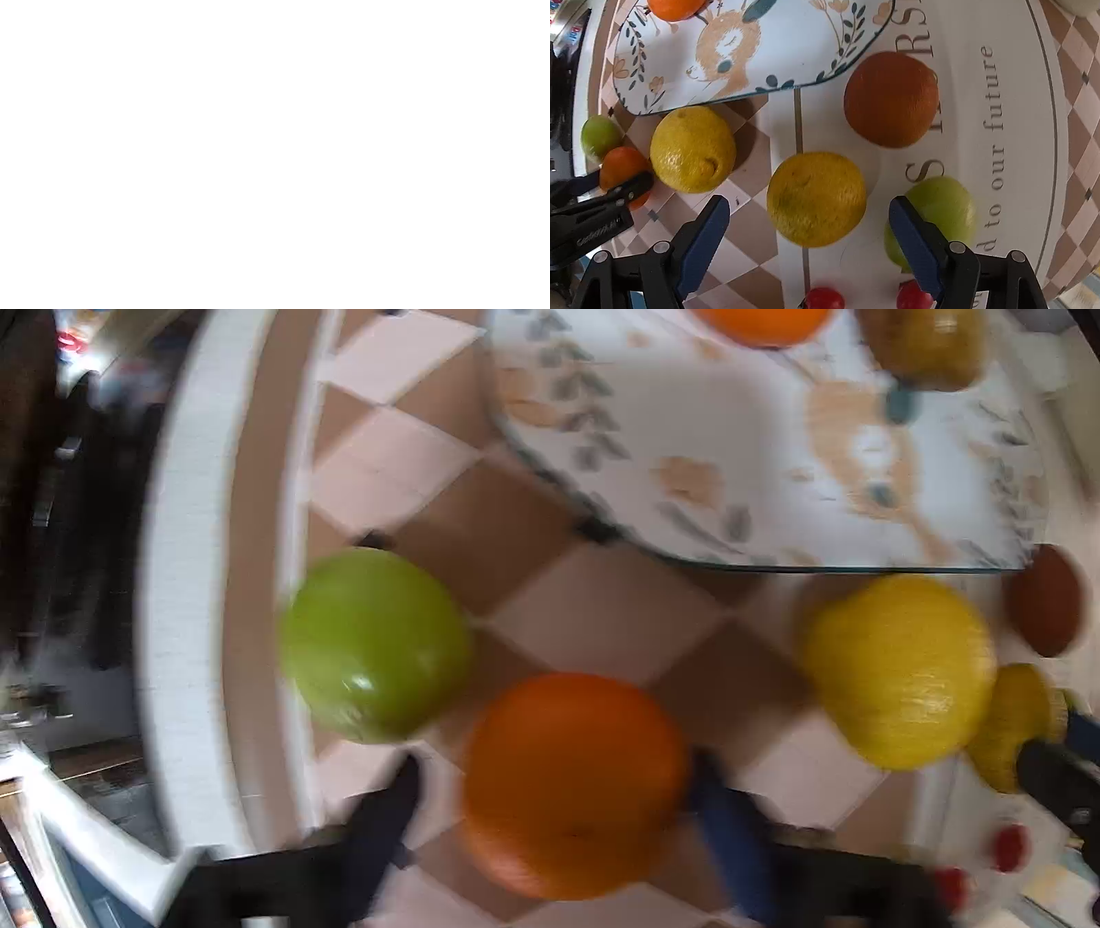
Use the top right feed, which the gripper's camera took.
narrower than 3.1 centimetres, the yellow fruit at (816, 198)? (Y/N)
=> N
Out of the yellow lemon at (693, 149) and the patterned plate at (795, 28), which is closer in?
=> yellow lemon
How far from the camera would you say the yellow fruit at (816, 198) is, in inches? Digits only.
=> 4.5
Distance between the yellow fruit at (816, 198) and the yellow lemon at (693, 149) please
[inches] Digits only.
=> 3.0
